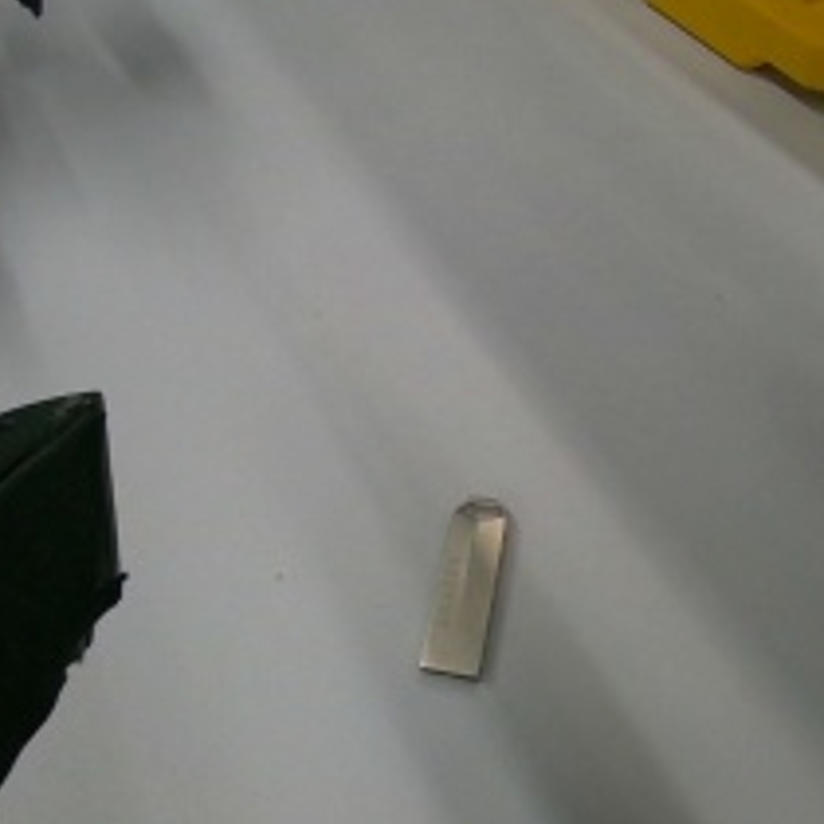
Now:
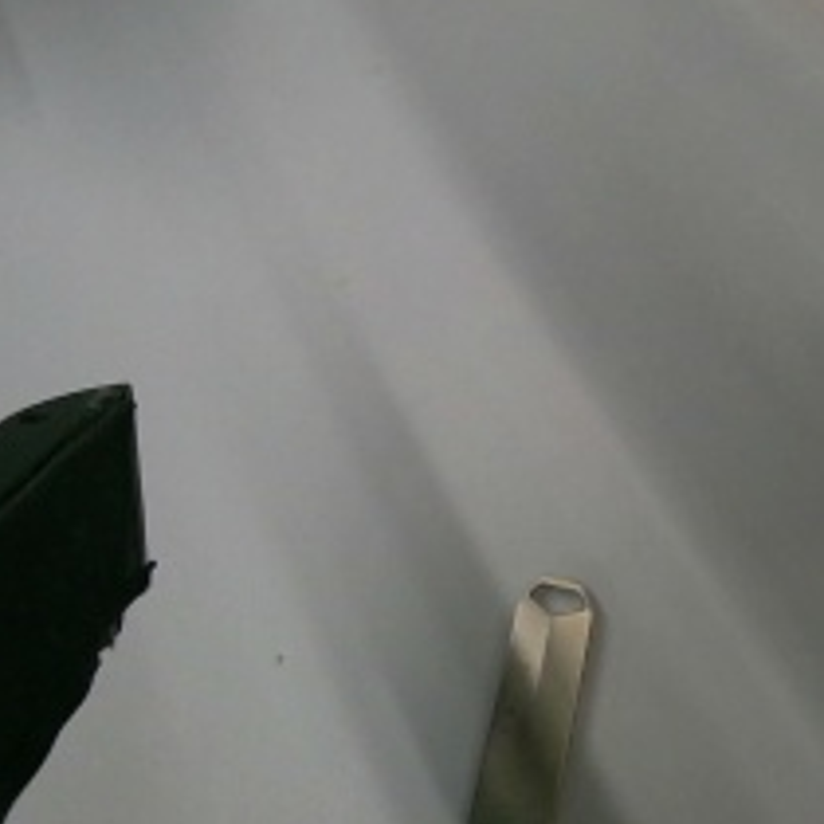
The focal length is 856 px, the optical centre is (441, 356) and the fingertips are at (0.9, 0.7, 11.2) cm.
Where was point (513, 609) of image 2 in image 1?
[448, 525]
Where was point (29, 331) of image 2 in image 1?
[83, 364]
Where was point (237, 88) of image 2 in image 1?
[237, 181]
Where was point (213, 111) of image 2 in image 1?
[219, 199]
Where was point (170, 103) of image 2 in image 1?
[186, 195]
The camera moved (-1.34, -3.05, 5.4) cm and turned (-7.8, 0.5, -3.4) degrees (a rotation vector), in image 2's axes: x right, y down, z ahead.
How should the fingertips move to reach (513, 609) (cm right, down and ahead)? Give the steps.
In image 1: (448, 525)
Lens distortion: small
Corrected for the turn = (448, 525) rotated by (7.8, -0.5, 3.4) degrees = (434, 406)
Disparity in y = 406 − 609 = -203 px
Pixels from centre = 406 − 356 = 50 px
Depth = (focal length × move down − pixels from centre × move ahead) ÷ disparity = (856 × (-3.05) − 50 × 5.4) ÷ (-203) = (-2610.8 − 270) ÷ (-203) = -2880.8 ÷ (-203) = 14.2 cm
Right of the camera = (x − centre x) × depth ÷ focal length = (513 − 441) × 14.2 ÷ 856 = 1.2 cm
Down from the camera = (y − centre y) × depth ÷ focal length = (609 − 356) × 14.2 ÷ 856 = 4.2 cm
From the fingertips = (right, down, depth) − fingertips = (1.2, 4.2, 14.2) − (0.9, 0.7, 11.2) = (0.3, 3.5, 3.0) cm
Between the fingers? no
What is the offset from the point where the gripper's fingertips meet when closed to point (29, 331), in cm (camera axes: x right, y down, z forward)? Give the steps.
In image 1: (83, 364)
Lens distortion: small
Corrected for the turn = (83, 364) rotated by (7.8, -0.5, 3.4) degrees = (74, 225)
Disparity in y = 225 − 331 = -106 px
Pixels from centre = 225 − 356 = -131 px
Depth = (focal length × move down − pixels from centre × move ahead) ÷ disparity = (856 × (-3.05) − (-131) × 5.4) ÷ (-106) = (-2610.8 − (-707.4)) ÷ (-106) = -1903.4 ÷ (-106) = 18.0 cm
Right of the camera = (x − centre x) × depth ÷ focal length = (29 − 441) × 18.0 ÷ 856 = -8.7 cm
Down from the camera = (y − centre y) × depth ÷ focal length = (331 − 356) × 18.0 ÷ 856 = -0.5 cm
From the fingertips = (right, down, depth) − fingertips = (-8.7, -0.5, 18.0) − (0.9, 0.7, 11.2) = (-9.6, -1.2, 6.8) cm
Between the fingers? no
